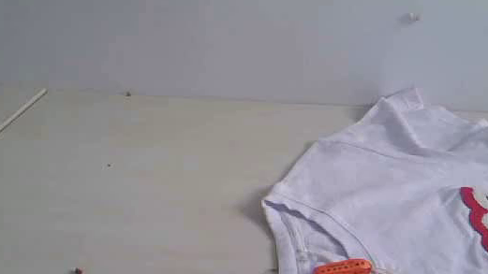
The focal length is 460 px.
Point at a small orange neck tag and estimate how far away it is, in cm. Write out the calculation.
Pixel: (342, 269)
Edge pixels: (313, 273), (372, 269)
Apparent size = √((372 − 313)² + (273 − 269)²) = 59 px
Physical size ≈ 4.9 cm
Distance = focal length × physical size ÷ apparent size = 460 × 4.9 ÷ 59 = 38.2 cm
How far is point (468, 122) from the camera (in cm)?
62.0
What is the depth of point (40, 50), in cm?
66.5
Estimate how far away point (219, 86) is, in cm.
67.4
